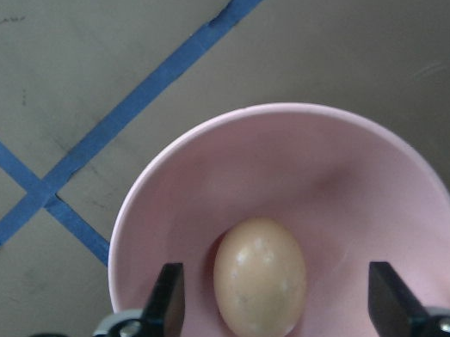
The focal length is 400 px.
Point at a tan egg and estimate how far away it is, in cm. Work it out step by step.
Position in the image: (260, 273)
Opposite edges: (213, 279), (305, 279)
Size in the image = 305 - 213 = 92 px
Physical size ≈ 4.1 cm
Depth = focal length · physical size / size in the image = 400 · 4.1 / 92 = 17.8 cm
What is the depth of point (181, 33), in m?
0.188
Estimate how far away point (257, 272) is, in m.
0.171
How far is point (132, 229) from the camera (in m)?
0.158
